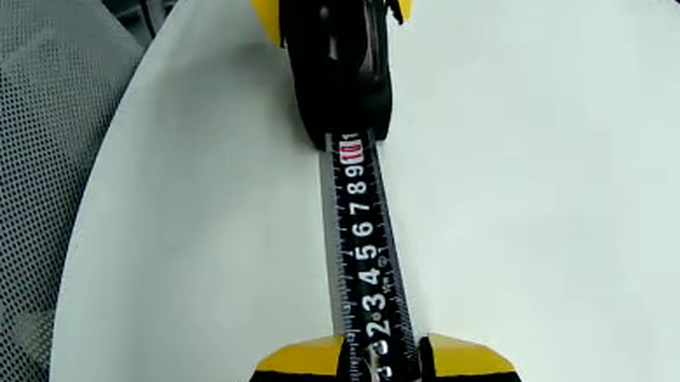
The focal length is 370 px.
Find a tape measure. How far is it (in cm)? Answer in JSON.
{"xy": [374, 316], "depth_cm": 12.1}
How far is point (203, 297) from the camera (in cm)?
13.7
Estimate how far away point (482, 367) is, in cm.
8.3
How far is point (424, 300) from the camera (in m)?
0.14
